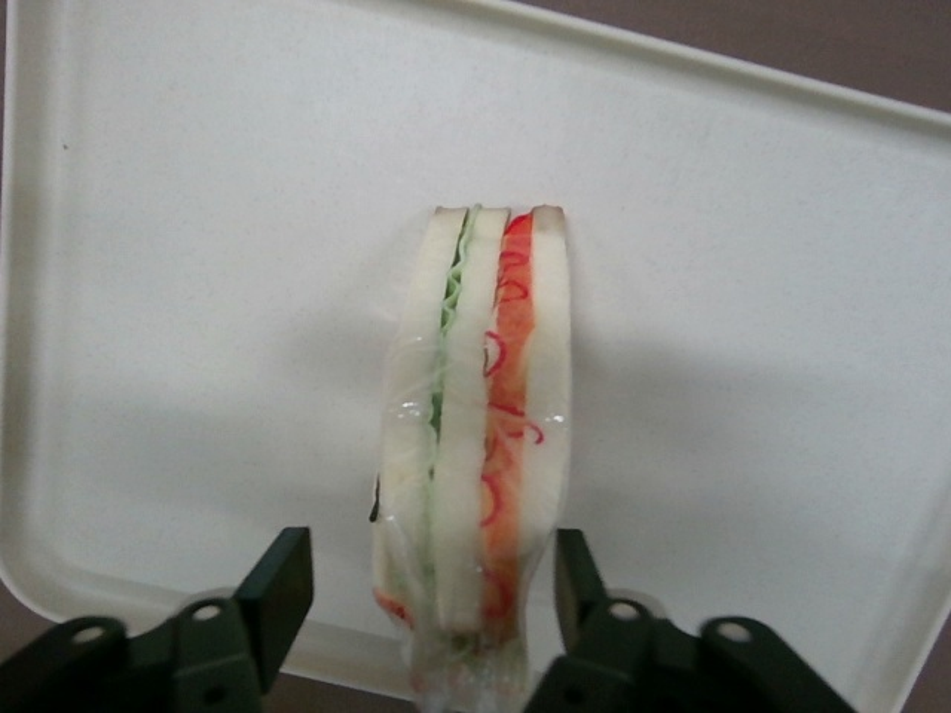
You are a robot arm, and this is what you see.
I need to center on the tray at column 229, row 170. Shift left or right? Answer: Left, that's it.
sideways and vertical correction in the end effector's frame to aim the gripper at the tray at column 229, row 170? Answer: The gripper should go 7.7 centimetres to the left and 11.3 centimetres up.
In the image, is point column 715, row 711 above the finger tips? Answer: No.
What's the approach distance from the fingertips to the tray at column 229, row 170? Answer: 6.1 centimetres in the pointing direction.
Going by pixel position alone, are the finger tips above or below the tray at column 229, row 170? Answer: The finger tips appear below the tray at column 229, row 170 in the image.
